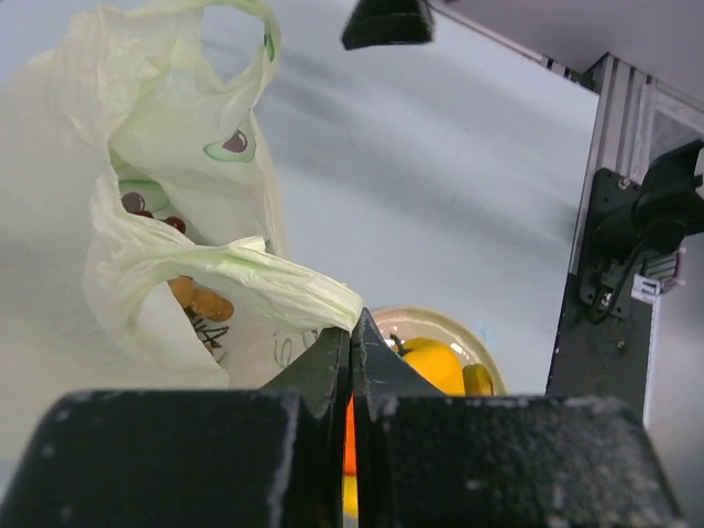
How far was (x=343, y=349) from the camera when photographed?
0.107 meters

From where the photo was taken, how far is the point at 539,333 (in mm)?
485

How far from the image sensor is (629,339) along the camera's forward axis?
19.88 inches

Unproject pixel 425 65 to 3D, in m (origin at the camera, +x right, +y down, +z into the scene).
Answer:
(0.091, -0.266, 0.564)

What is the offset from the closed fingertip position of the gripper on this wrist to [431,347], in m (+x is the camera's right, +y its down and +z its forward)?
(0.068, 0.052, 0.228)

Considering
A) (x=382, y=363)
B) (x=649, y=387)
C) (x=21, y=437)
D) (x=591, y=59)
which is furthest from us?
(x=591, y=59)

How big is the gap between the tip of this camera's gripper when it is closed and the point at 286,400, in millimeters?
113

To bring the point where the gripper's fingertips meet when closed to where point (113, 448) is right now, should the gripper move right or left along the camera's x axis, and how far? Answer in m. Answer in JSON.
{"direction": "left", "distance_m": 0.016}

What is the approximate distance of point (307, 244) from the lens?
0.452 metres

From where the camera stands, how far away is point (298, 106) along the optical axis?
0.500 meters

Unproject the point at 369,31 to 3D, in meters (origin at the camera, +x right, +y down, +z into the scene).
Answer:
(0.011, -0.189, 0.342)

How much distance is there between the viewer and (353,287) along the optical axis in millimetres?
450

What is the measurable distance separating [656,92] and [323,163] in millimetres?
539

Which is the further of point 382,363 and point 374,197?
point 374,197

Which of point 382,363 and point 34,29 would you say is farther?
point 34,29

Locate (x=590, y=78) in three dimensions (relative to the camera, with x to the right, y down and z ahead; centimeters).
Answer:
(36.3, -29.2, 65.9)

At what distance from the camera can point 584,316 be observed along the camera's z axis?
503 mm

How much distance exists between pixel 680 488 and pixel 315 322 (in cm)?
54.9

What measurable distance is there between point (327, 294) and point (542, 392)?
421 mm

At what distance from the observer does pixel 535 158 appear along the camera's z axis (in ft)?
1.839

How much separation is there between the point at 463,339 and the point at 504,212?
173 mm

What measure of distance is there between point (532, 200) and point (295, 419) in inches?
22.02

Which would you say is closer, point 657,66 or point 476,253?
point 476,253

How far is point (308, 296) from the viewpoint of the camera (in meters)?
0.125

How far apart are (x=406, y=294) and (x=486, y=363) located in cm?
11.0

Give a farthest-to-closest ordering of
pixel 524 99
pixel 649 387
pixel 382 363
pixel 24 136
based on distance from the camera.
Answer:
pixel 524 99
pixel 649 387
pixel 24 136
pixel 382 363

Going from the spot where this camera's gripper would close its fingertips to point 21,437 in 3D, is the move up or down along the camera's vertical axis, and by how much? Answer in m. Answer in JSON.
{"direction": "down", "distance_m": 0.119}
